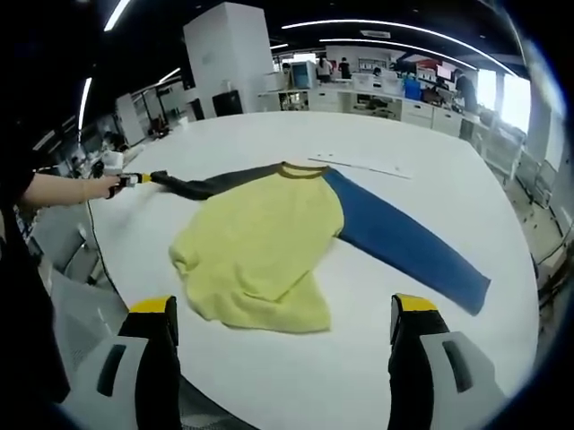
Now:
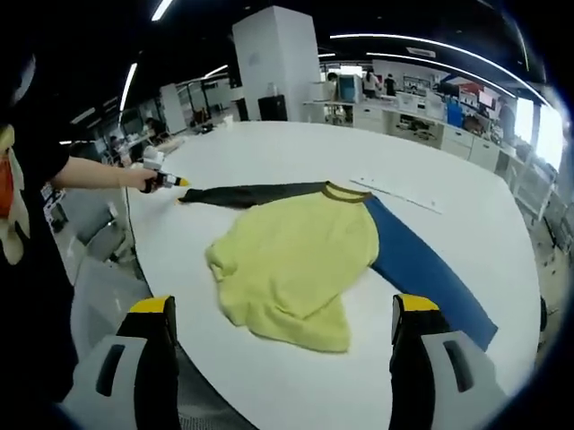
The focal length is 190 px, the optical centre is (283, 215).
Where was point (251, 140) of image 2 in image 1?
[207, 136]
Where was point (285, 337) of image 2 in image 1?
[260, 324]
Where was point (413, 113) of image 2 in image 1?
[369, 91]
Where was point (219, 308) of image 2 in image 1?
[188, 304]
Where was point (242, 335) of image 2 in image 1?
[215, 329]
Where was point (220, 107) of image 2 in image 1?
[176, 111]
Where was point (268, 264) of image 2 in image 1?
[231, 251]
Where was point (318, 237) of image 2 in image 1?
[279, 216]
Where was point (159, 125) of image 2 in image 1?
[117, 138]
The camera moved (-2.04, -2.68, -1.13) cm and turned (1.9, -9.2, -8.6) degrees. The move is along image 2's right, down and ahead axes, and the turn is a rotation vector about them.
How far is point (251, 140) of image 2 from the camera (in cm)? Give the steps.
In image 1: (207, 136)
Lens distortion: too large to triangulate
Depth by eye: about 98.7 cm
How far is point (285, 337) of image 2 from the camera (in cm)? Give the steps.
In image 1: (260, 324)
Lens distortion: too large to triangulate
Depth by eye: about 22.9 cm
